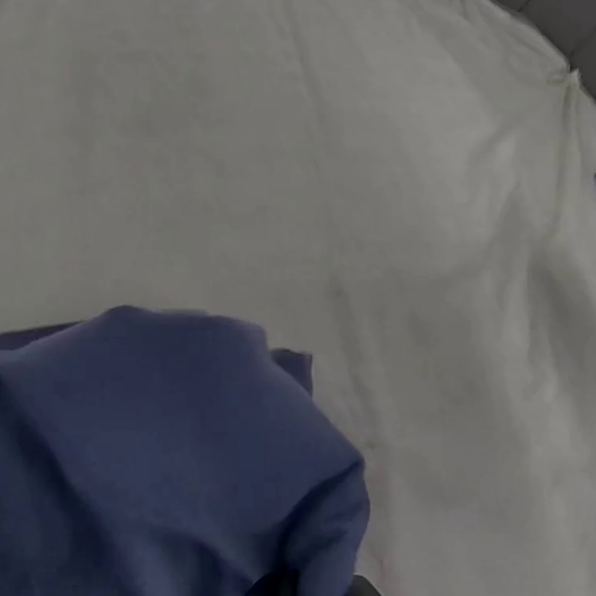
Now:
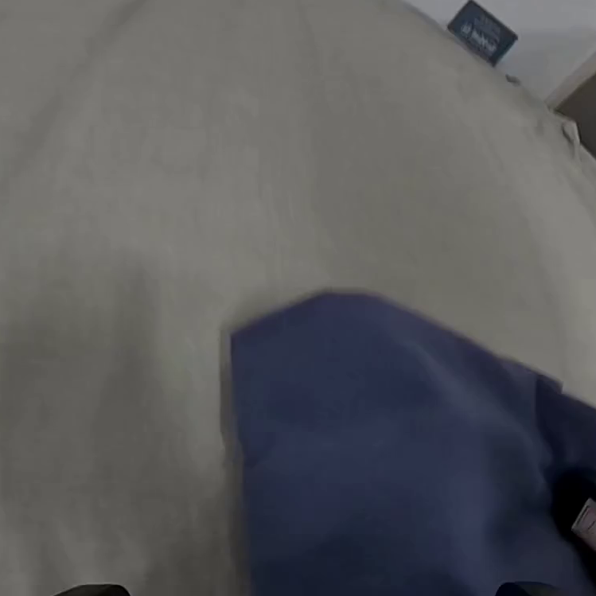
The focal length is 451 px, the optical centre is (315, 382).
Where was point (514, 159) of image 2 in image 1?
[319, 19]
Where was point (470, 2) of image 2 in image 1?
out of view
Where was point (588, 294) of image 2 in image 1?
[424, 161]
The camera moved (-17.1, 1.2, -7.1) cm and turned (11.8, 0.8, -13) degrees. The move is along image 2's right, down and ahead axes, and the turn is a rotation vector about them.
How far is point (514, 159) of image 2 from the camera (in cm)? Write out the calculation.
Match in image 1: (319, 19)
Lens distortion: too large to triangulate
Estimated depth: about 46.4 cm
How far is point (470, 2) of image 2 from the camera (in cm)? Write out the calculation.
Match in image 1: out of view, so can't triangulate
Estimated depth: about 78.4 cm
